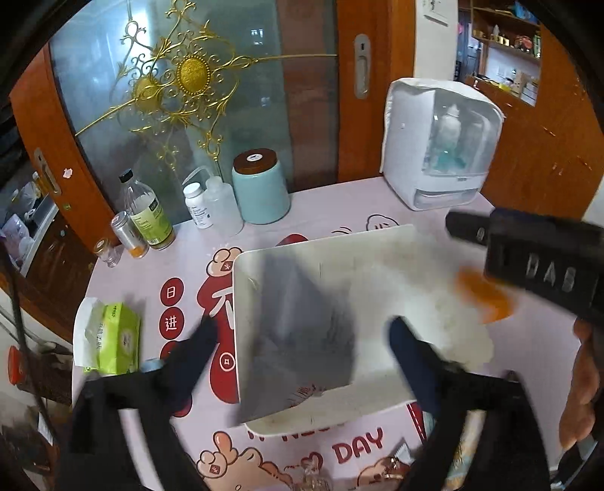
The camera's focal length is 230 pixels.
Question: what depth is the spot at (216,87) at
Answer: From where the picture was taken, the spot at (216,87) is about 34.5 cm away.

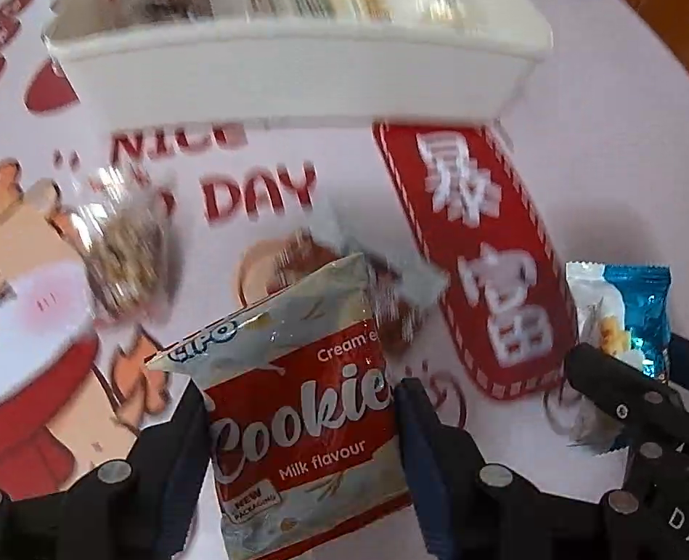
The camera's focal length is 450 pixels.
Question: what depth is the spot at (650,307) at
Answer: From where the picture was taken, the spot at (650,307) is about 14.8 cm away.

